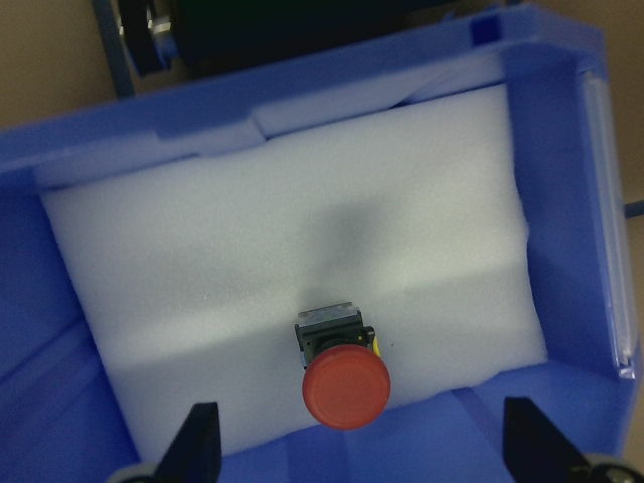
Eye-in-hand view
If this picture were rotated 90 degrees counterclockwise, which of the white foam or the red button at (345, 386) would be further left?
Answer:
the white foam
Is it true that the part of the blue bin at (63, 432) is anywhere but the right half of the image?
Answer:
yes
